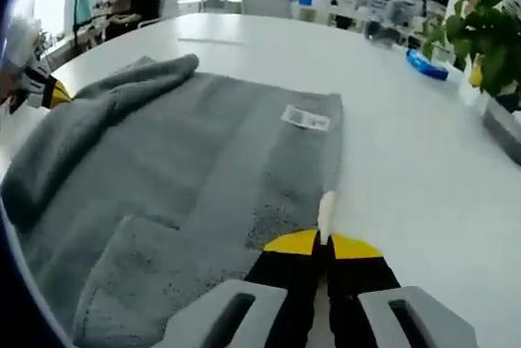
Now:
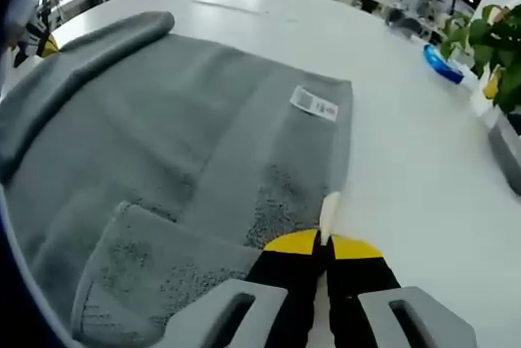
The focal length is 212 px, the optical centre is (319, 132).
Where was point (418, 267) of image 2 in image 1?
[451, 237]
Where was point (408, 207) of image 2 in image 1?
[428, 190]
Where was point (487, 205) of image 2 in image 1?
[495, 178]
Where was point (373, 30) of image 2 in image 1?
[353, 45]
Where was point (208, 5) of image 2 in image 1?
[199, 43]
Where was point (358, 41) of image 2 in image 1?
[345, 58]
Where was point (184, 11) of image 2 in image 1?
[177, 50]
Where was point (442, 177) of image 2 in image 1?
[449, 161]
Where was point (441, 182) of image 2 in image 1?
[450, 165]
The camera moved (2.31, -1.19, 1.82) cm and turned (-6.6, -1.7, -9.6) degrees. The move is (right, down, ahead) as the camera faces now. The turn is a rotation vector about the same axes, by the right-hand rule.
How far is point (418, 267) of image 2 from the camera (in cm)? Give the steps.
Same point in image 1: (451, 237)
Lens distortion: too large to triangulate
Estimated depth ≈ 11.7 cm
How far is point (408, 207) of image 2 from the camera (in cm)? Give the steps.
Same point in image 1: (428, 190)
Lens distortion: too large to triangulate
Estimated depth ≈ 15.5 cm
